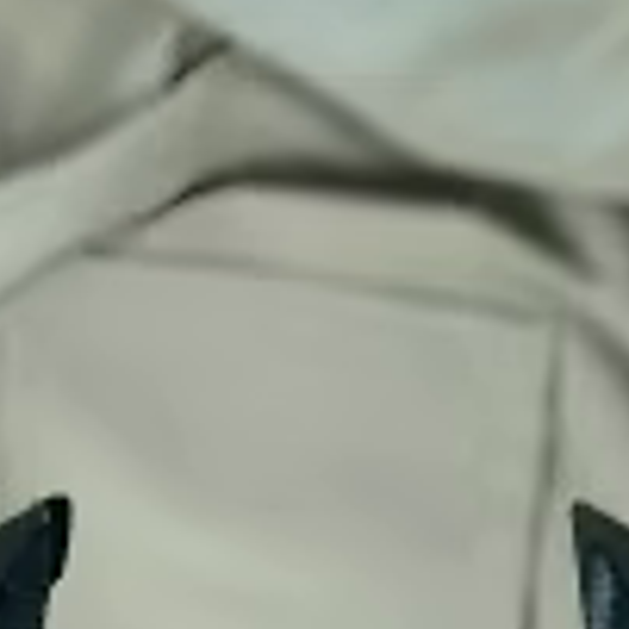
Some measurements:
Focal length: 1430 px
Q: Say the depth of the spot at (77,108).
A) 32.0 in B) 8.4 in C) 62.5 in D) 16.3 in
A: D) 16.3 in
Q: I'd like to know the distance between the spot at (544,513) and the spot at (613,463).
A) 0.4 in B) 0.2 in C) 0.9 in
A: C) 0.9 in
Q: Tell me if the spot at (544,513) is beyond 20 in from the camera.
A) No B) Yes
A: A) No
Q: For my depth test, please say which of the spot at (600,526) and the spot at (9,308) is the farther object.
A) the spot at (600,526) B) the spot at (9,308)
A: B) the spot at (9,308)
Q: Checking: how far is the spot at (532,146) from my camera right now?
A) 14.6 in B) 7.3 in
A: A) 14.6 in
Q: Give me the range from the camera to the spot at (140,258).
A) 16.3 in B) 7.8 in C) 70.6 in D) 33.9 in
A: A) 16.3 in
